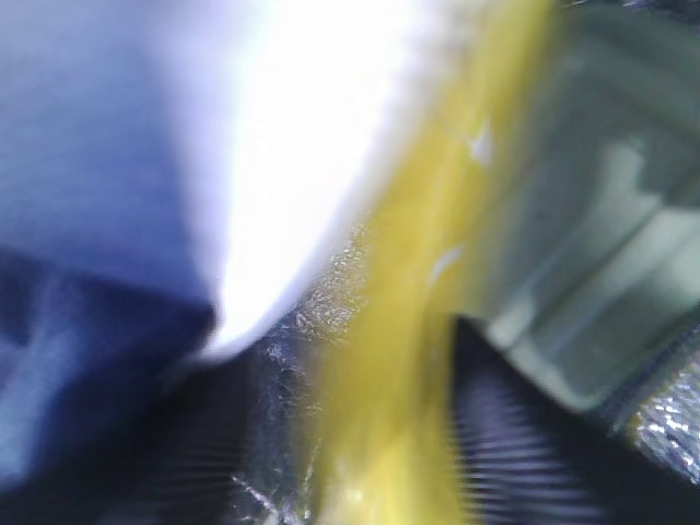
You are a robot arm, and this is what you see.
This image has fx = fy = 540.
Depth reading at pixel (x=176, y=448)? Reply in plain English.
The depth is 7.1 cm.
So how far is pixel (x=638, y=477) from pixel (x=483, y=466)? Reply in plain English.
It's about 1.7 cm.
Pixel (x=448, y=413): less than 6 cm from camera? Answer yes or no.
no
Can you tell how far pixel (x=173, y=428) is from the camera? Reply in plain English.
Maybe 7.6 cm.
